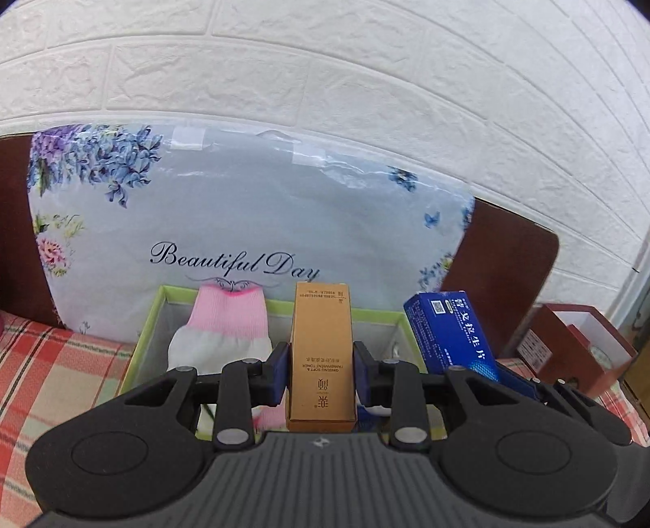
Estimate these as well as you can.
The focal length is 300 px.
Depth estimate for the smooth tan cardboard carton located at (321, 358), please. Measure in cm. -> 13.5
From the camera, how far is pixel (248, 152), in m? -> 0.237
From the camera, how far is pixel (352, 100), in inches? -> 9.7
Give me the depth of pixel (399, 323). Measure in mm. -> 353
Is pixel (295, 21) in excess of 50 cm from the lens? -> No
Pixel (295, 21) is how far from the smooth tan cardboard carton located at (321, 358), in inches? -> 10.6
